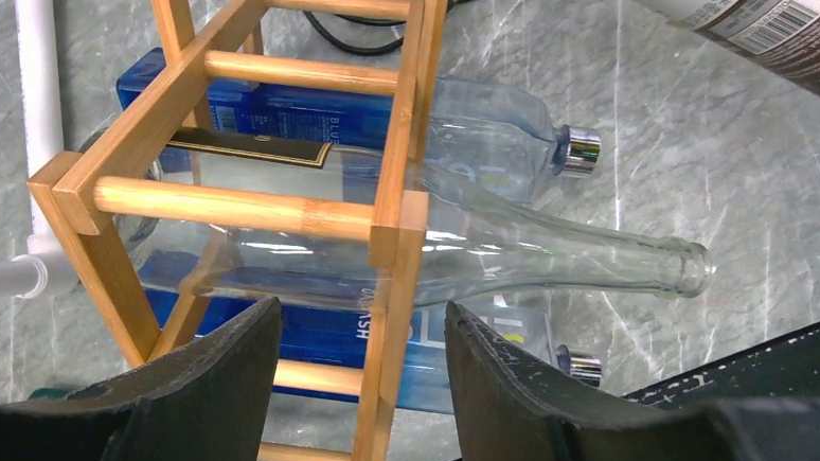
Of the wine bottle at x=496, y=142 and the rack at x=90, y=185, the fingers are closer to the rack.
